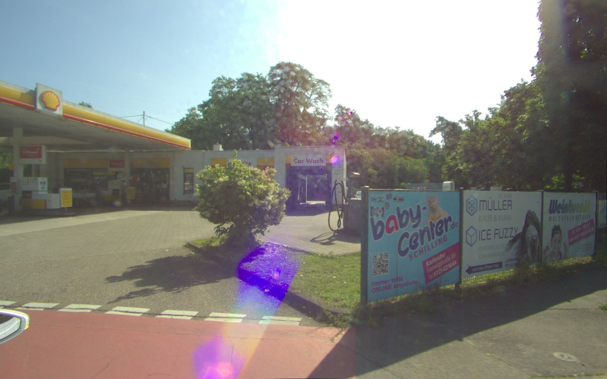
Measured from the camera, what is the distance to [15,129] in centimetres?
1812

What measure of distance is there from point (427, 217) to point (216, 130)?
5631 cm

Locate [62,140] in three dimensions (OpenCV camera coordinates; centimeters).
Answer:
(-1890, -409, 2426)

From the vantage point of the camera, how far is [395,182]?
71.3 m

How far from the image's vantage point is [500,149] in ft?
70.6

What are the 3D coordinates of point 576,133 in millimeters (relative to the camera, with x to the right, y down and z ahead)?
(10447, -2283, 11885)

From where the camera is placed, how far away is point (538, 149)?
13.1 meters

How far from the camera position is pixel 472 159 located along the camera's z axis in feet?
87.1

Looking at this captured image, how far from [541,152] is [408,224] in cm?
1227

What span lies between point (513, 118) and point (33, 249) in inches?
920

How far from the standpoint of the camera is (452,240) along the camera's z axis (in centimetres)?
479

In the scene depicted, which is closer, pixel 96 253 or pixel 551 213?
pixel 551 213

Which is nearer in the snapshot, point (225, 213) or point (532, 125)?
point (225, 213)

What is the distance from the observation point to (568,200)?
6.55 meters

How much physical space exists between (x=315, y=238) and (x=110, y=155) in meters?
25.3

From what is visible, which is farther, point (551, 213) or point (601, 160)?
point (601, 160)

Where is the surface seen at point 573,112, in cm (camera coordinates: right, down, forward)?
(1042, -309, 1200)

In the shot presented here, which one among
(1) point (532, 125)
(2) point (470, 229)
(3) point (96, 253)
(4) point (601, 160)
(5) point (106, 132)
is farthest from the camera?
(5) point (106, 132)

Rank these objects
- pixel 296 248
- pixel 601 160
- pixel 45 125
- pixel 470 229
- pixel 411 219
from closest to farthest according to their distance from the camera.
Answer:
1. pixel 411 219
2. pixel 470 229
3. pixel 296 248
4. pixel 601 160
5. pixel 45 125

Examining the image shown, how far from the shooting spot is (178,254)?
27.3ft

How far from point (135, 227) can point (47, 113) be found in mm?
6536

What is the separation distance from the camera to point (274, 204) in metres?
7.48

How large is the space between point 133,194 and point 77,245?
60.1 feet
